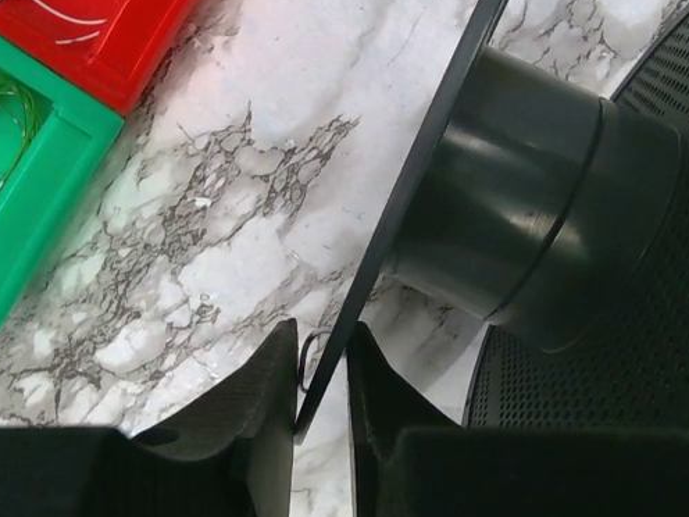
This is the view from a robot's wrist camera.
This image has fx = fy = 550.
Q1. Is it the point at x=296, y=236 or the point at x=468, y=167 that's farther from the camera? Tell me briefly.
A1. The point at x=296, y=236, by depth.

Q2. Which one is closer to the lens, the point at x=635, y=374 or the point at x=56, y=166, in this image? Tell me briefly.
A2. Going with the point at x=635, y=374.

Q3. For this image, is the green bin seen at x=31, y=210 less than 140 millimetres away from the camera?
A3. No

Q4. Which is nearer to us in this shot, the red bin seen at x=156, y=2 or the point at x=677, y=213? Answer in a sentence.
A4. Pretty sure it's the point at x=677, y=213.

Q5. Range to the point at x=256, y=457? (Unit: mm) Answer in a sentence.
A5. It's about 72 millimetres away.

Q6. Looking at this photo, what's the depth of the point at x=185, y=273? (Unit: mm) Tell me briefly.
A6. Close to 286 millimetres.

Q7. need distance the green bin seen at x=31, y=210 to the point at x=635, y=374
(Unit: mm) Tell me briefly.
A7. About 253 millimetres.

